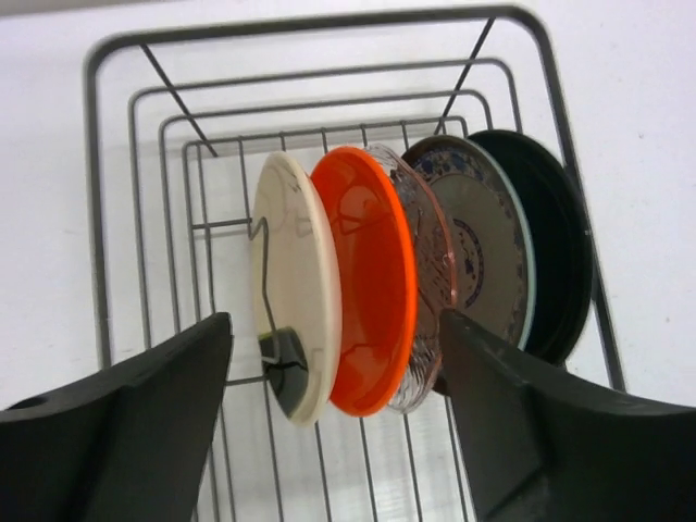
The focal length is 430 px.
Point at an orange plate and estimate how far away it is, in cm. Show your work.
Position in the image: (359, 196)
Edges: (357, 148), (380, 409)
Span in pixels = sqrt((380 - 357)**2 + (409 - 148)**2) = 262 px
Real span ~ 12.8 cm
Depth = focal length * real span / span in pixels = 430 * 12.8 / 262 = 21.0 cm
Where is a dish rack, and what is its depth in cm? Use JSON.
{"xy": [365, 97], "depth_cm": 34.4}
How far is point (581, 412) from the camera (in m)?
0.06
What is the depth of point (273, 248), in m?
0.23
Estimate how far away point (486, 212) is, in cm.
21.7
